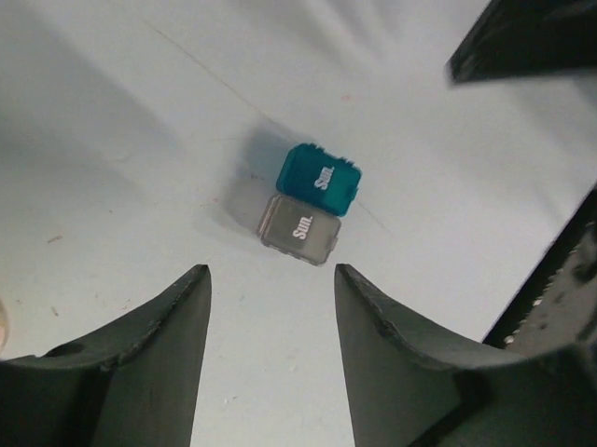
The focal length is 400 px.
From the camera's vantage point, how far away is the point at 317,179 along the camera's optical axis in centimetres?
21.1

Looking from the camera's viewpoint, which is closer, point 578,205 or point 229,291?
point 229,291

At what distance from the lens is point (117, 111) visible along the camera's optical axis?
8.01 inches

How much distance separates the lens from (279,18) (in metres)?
0.23

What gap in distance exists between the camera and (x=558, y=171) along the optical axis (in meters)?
0.28

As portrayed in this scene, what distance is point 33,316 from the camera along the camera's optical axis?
0.20m

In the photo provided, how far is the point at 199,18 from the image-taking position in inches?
8.38

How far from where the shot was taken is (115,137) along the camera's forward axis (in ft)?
0.67

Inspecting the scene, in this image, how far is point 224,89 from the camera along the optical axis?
21.8 cm

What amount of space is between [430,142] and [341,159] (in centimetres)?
7.3

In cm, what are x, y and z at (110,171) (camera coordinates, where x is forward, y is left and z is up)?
(20.4, 9.8, 2.7)

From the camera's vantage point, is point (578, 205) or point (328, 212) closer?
point (328, 212)

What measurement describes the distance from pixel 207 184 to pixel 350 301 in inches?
5.08

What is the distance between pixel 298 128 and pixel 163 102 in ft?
0.25

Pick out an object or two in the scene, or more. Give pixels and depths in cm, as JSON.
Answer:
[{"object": "teal-and-grey pill cubes", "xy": [308, 215], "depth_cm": 21.0}]

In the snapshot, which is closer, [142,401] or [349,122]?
[142,401]

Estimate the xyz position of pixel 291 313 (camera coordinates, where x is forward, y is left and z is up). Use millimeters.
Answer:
(235, 4, -52)

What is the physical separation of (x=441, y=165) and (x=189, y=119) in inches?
6.15
